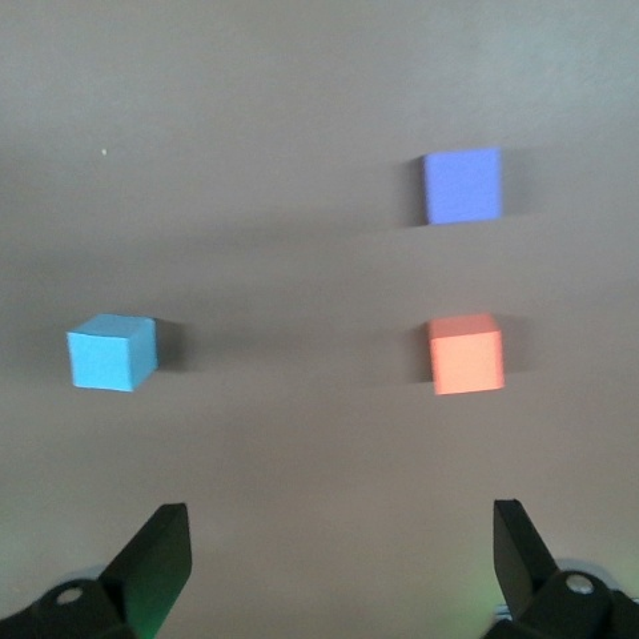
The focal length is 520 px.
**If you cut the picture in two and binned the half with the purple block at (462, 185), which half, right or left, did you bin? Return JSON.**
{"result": "right"}

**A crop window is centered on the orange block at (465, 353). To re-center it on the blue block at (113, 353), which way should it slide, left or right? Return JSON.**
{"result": "left"}

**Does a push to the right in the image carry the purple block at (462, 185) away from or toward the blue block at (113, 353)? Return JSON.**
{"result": "away from"}

